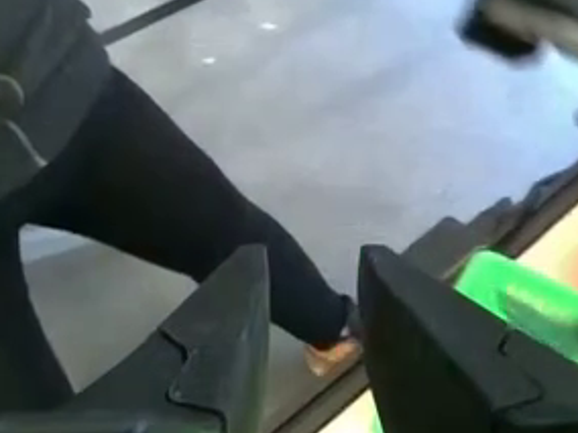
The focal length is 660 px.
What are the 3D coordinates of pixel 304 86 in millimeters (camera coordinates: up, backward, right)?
(362, -1813, 40)

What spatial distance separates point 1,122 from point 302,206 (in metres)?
1.08

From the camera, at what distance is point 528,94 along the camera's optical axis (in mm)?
1758

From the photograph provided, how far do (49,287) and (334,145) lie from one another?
0.75 m

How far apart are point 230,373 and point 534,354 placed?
3.1 centimetres

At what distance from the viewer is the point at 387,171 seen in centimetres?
159.7

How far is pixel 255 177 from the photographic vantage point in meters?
1.60

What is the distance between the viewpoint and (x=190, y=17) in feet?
6.74

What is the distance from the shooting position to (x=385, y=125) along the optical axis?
5.584ft

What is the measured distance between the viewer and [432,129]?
1684 mm

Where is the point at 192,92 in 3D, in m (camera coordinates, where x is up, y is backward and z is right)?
(0.348, -1.817, -0.272)

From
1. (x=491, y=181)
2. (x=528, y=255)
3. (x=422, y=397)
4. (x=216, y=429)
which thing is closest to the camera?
(x=216, y=429)

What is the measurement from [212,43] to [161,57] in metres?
0.16

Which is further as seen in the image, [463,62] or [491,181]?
[463,62]

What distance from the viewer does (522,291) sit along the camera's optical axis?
33.5cm

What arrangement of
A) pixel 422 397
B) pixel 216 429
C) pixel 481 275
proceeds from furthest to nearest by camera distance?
pixel 481 275
pixel 422 397
pixel 216 429

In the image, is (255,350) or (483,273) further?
(483,273)

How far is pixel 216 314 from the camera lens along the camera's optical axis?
0.262 feet

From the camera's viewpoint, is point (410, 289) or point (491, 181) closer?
point (410, 289)

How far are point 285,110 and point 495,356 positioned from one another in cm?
171.0

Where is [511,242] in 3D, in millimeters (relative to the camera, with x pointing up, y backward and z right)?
(-15, -410, 134)

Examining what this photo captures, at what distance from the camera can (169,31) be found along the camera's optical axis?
2010 mm

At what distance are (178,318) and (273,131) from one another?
1642mm
